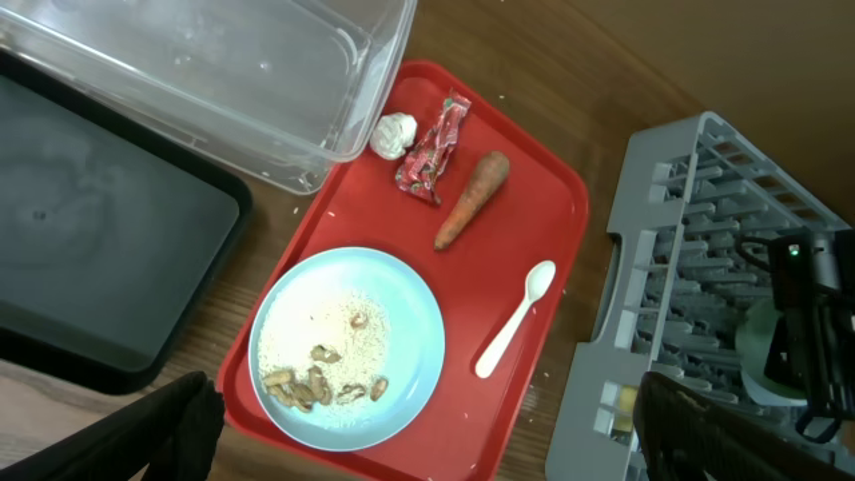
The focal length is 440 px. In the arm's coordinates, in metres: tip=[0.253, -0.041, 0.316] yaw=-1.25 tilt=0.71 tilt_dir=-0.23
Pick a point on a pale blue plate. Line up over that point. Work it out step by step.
Pale blue plate: pixel (349, 267)
Going straight down, the gripper lands at: (278, 320)
Offset right in the image ≈ 0.063 m
Offset up in the image ≈ 0.049 m
Image right, in the arm's axes = (cos(yaw), sin(yaw)) = (cos(-1.25), sin(-1.25)) = (0.315, -0.949)
Image up, in the arm's axes = (-sin(yaw), cos(yaw)) = (0.949, 0.315)
Move = offset right × image right + offset up × image up = 0.063 × (0.315, -0.949) + 0.049 × (0.949, 0.315) = (0.066, -0.044) m
Target = tip + move = (0.253, -0.041) + (0.066, -0.044) = (0.319, -0.085) m
Distance to move = √(0.066² + (-0.044)²) = 0.079 m
Lined up already (within 0.02 m)? 0.079 ≥ 0.02, so no
